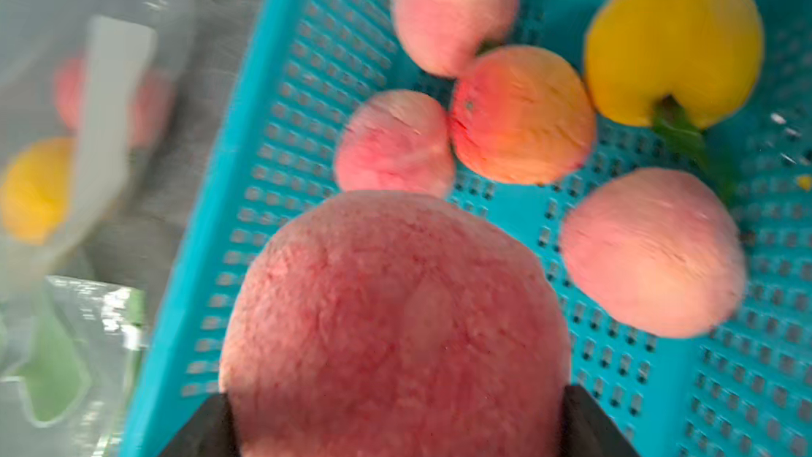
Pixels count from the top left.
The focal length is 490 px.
Query: How wide does the hand have to open to take the large peach at (518, 110)?
Result: 0.072 meters.
Query: How far apart are the large peach at (518, 110) and the yellow fruit at (675, 39) in real space, point to point?
Result: 0.072 meters.
